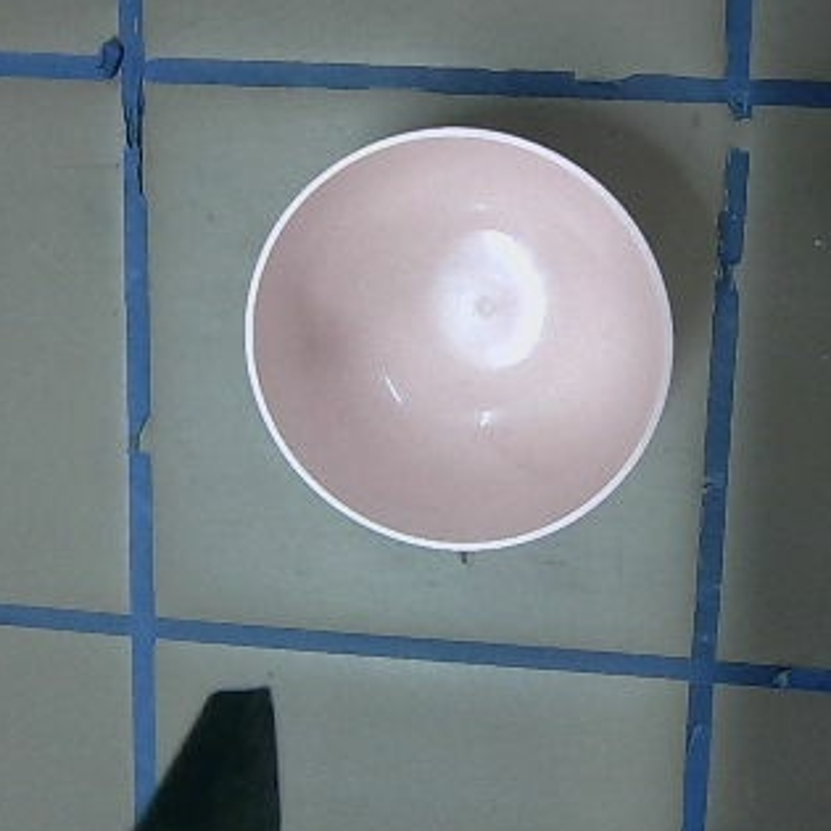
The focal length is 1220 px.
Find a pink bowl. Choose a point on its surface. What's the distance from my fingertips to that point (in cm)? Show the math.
Where the fingertips would meet: at (640, 717), depth ~ 16.0 cm
Pink bowl: at (460, 320), depth ~ 48.1 cm
Forward = object depth - fingertip depth = 48.1 - 16.0 = 32.1 cm
Right of the fingertips ~ -4.6 cm
Down from the fingertips ~ -4.1 cm
Distance = sqrt(forward**2 + right**2 + down**2) = sqrt(32.1**2 + (-4.6)**2 + (-4.1)**2) = 32.7 cm
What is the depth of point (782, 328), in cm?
48.0
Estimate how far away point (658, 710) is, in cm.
51.3
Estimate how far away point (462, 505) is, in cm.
45.0
